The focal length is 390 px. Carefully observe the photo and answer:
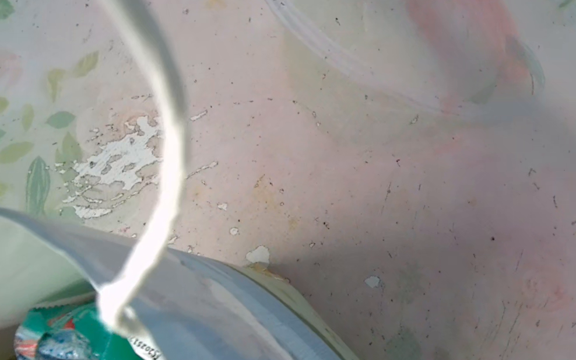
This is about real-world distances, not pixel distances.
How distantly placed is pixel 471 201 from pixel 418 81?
0.112 meters

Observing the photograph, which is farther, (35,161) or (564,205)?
(35,161)

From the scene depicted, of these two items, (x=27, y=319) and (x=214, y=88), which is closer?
(x=27, y=319)

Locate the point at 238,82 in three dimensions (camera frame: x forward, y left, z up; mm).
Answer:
(397, 40, 79)

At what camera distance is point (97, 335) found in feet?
0.575

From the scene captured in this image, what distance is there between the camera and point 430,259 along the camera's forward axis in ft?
1.015

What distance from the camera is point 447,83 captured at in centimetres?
34.8

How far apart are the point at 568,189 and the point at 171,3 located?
1.301 ft

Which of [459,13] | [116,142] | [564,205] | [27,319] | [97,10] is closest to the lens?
[27,319]

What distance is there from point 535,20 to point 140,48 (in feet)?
1.199

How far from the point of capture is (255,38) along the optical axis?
1.327 ft

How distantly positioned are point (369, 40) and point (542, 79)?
157mm

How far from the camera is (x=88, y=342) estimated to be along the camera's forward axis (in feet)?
0.571

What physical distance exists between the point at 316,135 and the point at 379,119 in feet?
0.191

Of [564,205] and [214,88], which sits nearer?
[564,205]

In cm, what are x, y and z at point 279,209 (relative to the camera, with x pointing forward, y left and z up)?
(35.4, 0.5, -2.6)

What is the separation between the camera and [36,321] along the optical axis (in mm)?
172

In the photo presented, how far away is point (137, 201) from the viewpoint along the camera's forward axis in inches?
15.31

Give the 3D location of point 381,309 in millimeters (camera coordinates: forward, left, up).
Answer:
(308, -78, -100)

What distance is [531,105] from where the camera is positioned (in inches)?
12.77

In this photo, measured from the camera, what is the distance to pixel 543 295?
279 mm

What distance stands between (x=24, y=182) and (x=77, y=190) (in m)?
0.052

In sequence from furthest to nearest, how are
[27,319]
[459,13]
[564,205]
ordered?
[459,13] > [564,205] > [27,319]
